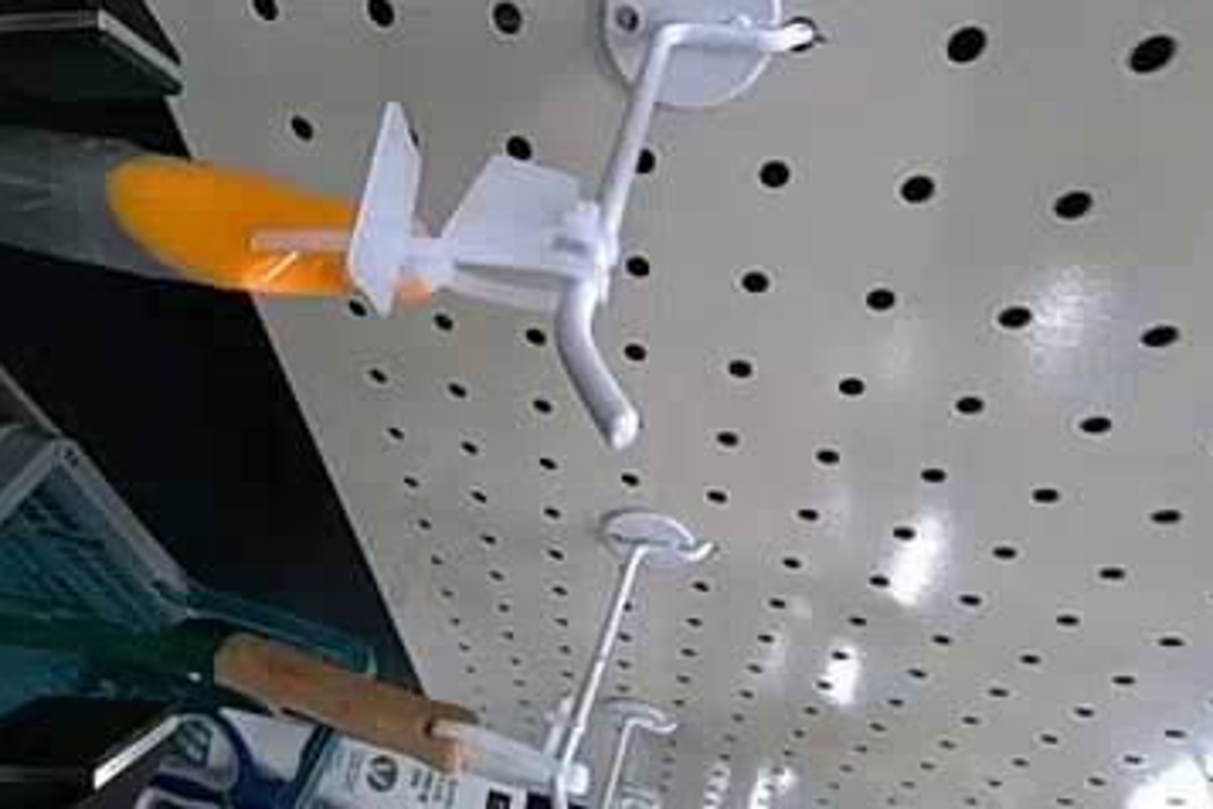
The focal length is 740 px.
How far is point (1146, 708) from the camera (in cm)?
26.0
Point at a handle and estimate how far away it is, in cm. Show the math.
Pixel: (266, 671)
Edges: (335, 726), (354, 675)
Size in the image = sqrt((354 - 335)^2 + (726 - 675)^2) = 54 px
Actual size: about 1.6 cm
Depth = focal length * actual size / size in the image = 740 * 1.6 / 54 = 21.9 cm
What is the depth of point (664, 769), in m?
0.434
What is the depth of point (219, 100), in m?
0.187
